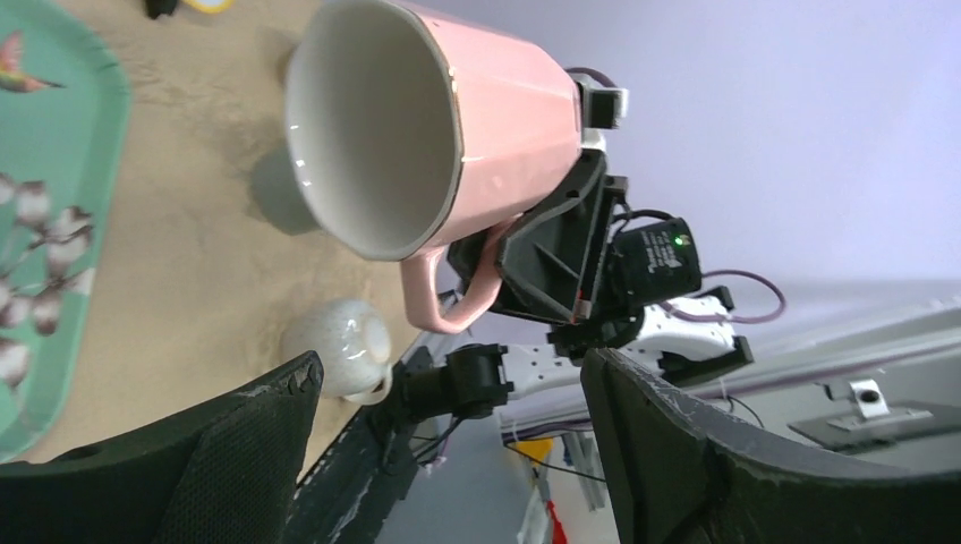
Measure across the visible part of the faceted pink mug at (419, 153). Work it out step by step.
Physical span ≈ 9.6 cm
Edge pixels: (288, 78), (521, 212)
Span in the image = √((521 − 288)² + (212 − 78)²) = 269 px
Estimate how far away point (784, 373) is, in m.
0.832
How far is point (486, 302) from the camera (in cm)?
20.2
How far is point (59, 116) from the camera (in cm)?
33.1
